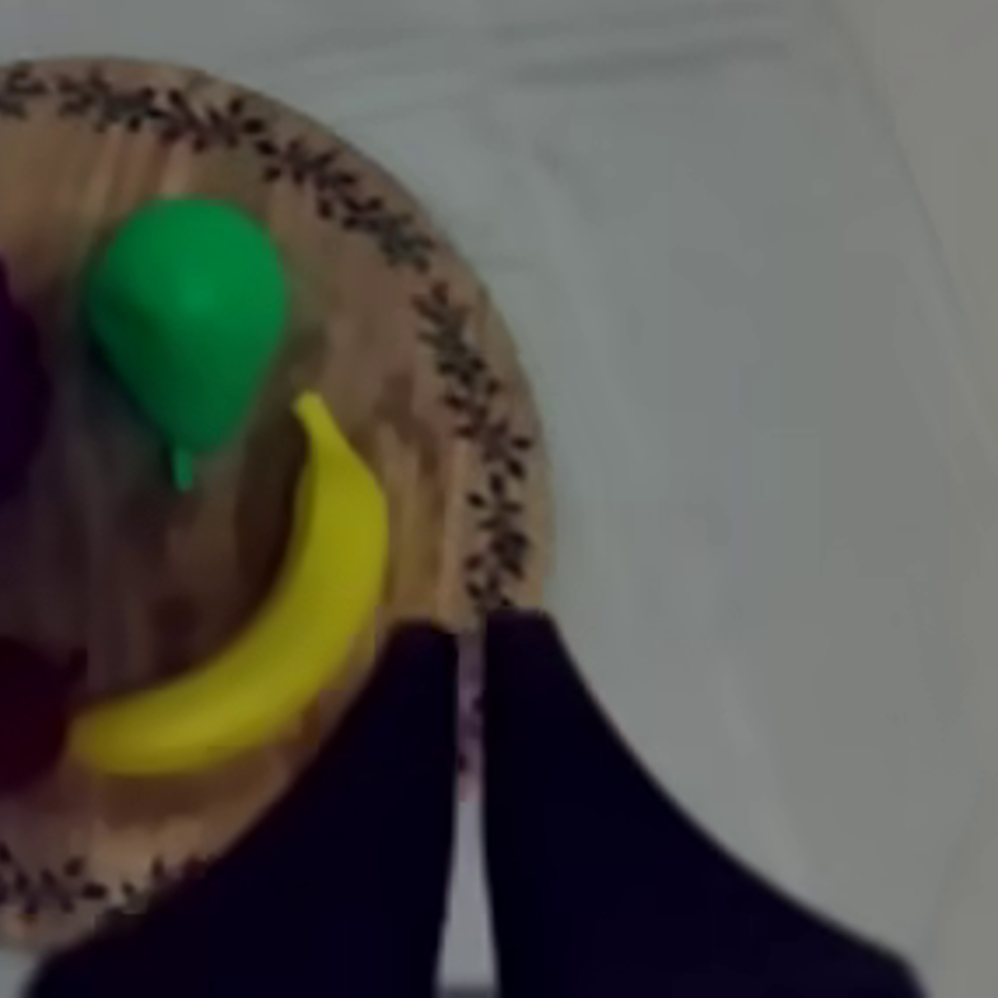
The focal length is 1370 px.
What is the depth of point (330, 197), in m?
0.496
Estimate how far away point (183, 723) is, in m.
0.390
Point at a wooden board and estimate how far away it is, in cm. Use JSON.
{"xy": [113, 576], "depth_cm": 42.6}
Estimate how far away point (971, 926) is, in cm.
52.1
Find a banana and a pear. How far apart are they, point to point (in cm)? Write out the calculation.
Banana: pixel (180, 726), depth: about 38.9 cm
Pear: pixel (187, 292), depth: about 40.6 cm
Difference in the image plane: about 13.1 cm
Depth difference = 40.6 - 38.9 = 1.7 cm
Total distance = sqrt(difference in the image plane^2 + depth difference^2) = sqrt(13.1^2 + 1.7^2) = 13.2 cm
